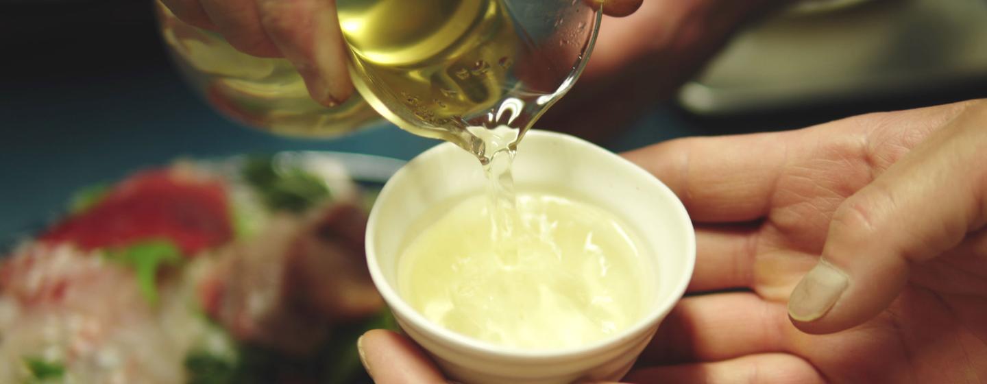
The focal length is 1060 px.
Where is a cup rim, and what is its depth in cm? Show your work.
Pixel: (516, 352)
Opposite edges: (371, 278), (694, 260)
Span in the image = sqrt((694 - 371)^2 + (278 - 260)^2) = 324 px
Physical span ≈ 7.0 cm
Distance from the camera = focal length * physical span / span in the image = 1060 * 7.0 / 324 = 22.9 cm
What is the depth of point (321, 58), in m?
0.227
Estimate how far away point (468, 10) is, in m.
0.265
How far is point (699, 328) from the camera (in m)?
0.293
